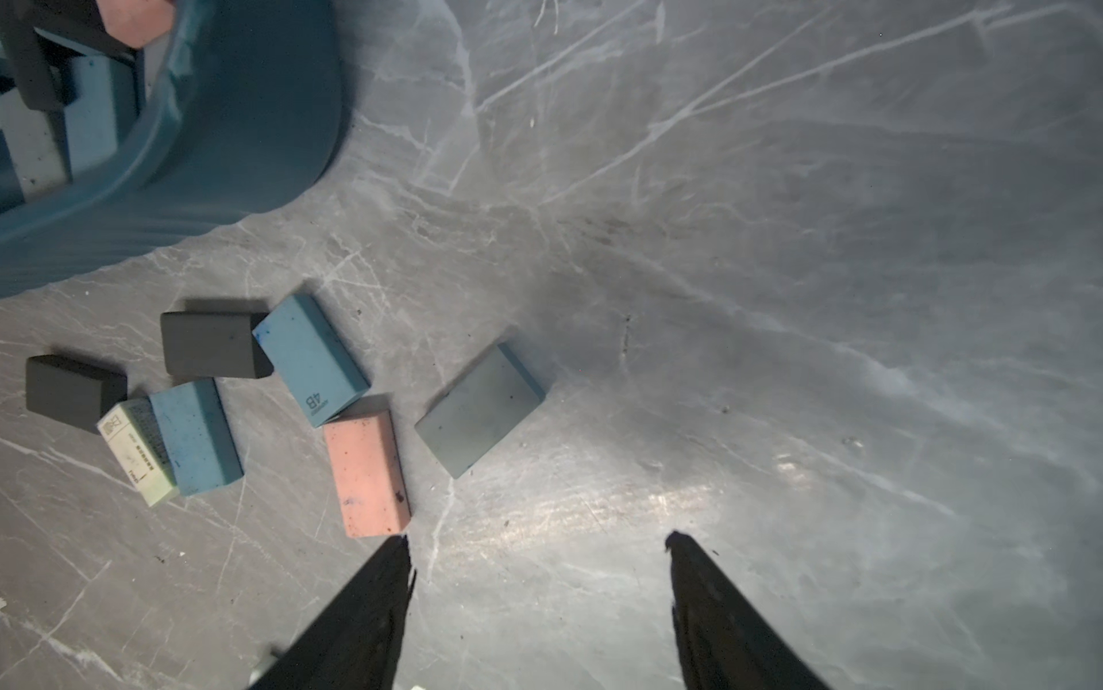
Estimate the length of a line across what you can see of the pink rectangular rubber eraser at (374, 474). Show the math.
Physical size: about 2.6 cm
Endpoints: (335, 483), (400, 469)
Size in the image = sqrt((400 - 335)^2 + (483 - 469)^2) = 66 px
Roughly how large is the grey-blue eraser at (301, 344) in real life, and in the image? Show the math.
Physical size: about 4.5 cm
Endpoints: (276, 307), (343, 408)
Size in the image = sqrt((343 - 276)^2 + (408 - 307)^2) = 121 px
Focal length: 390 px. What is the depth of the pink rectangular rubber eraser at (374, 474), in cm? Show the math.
Distance from the camera = focal length * physical size / size in the image = 390 * 2.6 / 66 = 15.4 cm
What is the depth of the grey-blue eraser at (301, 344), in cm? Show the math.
Distance from the camera = focal length * physical size / size in the image = 390 * 4.5 / 121 = 14.5 cm
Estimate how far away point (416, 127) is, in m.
0.143
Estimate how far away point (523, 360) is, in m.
0.145
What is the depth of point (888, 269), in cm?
12.0
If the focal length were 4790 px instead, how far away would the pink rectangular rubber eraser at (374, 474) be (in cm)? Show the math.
Distance from the camera = focal length * physical size / size in the image = 4790 * 2.6 / 66 = 188.7 cm
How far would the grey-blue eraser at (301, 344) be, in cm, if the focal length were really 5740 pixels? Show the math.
Distance from the camera = focal length * physical size / size in the image = 5740 * 4.5 / 121 = 213.5 cm
